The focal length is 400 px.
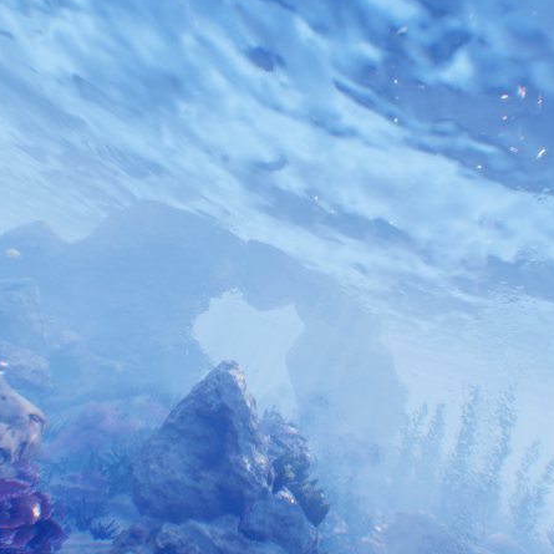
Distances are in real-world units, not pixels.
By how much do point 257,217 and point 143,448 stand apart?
1566 centimetres

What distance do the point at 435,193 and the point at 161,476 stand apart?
41.1 feet

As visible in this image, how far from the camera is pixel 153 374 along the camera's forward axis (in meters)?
24.4

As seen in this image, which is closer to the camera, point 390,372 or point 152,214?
point 152,214

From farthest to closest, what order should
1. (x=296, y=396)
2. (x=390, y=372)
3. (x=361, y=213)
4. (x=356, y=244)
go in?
(x=296, y=396)
(x=390, y=372)
(x=356, y=244)
(x=361, y=213)

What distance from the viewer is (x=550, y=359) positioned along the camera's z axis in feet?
96.2

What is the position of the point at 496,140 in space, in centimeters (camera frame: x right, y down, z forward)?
(594, -369, 1113)

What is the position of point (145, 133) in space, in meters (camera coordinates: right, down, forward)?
(-5.87, -6.31, 17.89)

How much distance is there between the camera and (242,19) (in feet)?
33.7

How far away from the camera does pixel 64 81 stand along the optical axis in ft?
52.7

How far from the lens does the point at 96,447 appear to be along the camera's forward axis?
13.7 metres

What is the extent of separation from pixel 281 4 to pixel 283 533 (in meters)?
11.4

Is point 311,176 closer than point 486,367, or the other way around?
point 311,176

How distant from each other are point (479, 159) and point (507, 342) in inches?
865

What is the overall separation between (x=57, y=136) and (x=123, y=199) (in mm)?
7341

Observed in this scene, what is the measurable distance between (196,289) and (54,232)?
9064 millimetres

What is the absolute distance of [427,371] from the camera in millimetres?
57244

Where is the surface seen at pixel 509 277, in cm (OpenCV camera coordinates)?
(1084, 5, 1881)

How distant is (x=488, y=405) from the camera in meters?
70.4

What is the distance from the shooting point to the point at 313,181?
1669cm

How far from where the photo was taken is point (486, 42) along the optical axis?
28.5 feet

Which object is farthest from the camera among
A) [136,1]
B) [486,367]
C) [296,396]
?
[486,367]

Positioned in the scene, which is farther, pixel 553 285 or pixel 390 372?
pixel 390 372
